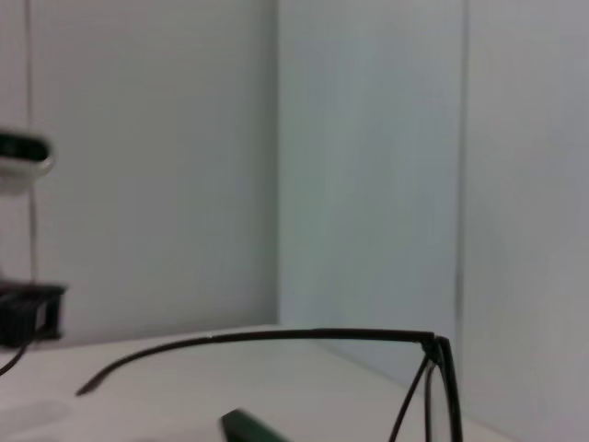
Input: What distance is the point at (155, 392) from the camera at? I need it in cm. A rough figure will do.
Output: Roughly 67 cm from the viewpoint.
Input: Tell me the distance between the camera and the point at (345, 119). I need it in cm. A rough figure will do.
Output: It's roughly 81 cm from the lens.
Input: Range to the point at (547, 368)? I need it in cm. A rough figure will do.
Output: Estimated at 53 cm.
Input: From this vantage point, how far off is the point at (195, 24)? I need it in cm. A rough figure will do.
Output: 86 cm or so.
Input: How far into the scene is the point at (113, 366), counting from the camera? I need it in cm. A rough figure will do.
Output: About 76 cm.
Input: I'd like the distance from the camera to the point at (269, 329). I need it in cm. A rough figure will do.
Output: Around 99 cm.
Input: Now find how far the point at (345, 119) is from the point at (14, 398). I need it in cm. A rough figure will do.
Output: Best guess: 55 cm.
